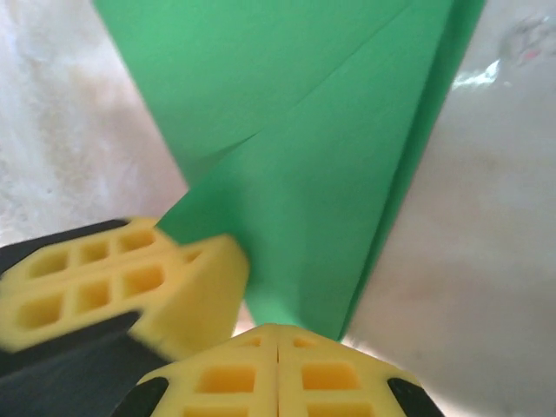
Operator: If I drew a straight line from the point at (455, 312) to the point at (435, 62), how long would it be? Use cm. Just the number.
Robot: 5
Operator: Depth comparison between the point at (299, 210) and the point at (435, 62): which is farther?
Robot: point at (299, 210)
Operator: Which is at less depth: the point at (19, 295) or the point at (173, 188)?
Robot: point at (19, 295)
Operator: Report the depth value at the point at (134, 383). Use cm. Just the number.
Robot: 7
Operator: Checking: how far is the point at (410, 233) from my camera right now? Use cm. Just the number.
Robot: 8
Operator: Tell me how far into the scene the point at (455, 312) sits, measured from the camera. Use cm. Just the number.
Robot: 8
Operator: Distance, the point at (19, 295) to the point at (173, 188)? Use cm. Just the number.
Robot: 6
